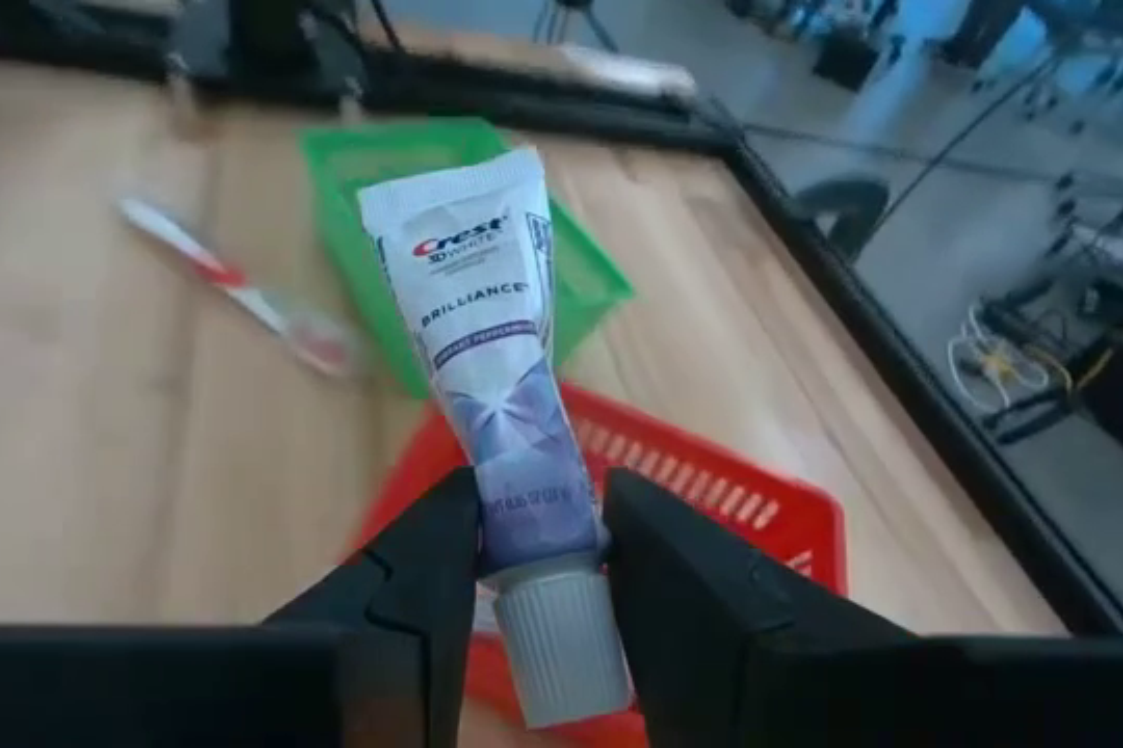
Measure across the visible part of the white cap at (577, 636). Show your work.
Actual span ≈ 1.5 cm
Edge pixels: (509, 652), (616, 628)
Span in pixels = sqrt((616 - 509)^2 + (652 - 628)^2) = 110 px
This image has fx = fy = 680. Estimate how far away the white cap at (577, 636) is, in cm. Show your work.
Depth = focal length * actual span / span in pixels = 680 * 1.5 / 110 = 9.3 cm
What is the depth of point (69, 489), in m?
0.241
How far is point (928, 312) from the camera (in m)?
2.174
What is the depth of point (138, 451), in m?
0.257
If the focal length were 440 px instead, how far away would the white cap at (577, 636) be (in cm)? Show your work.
Depth = focal length * actual span / span in pixels = 440 * 1.5 / 110 = 6.0 cm
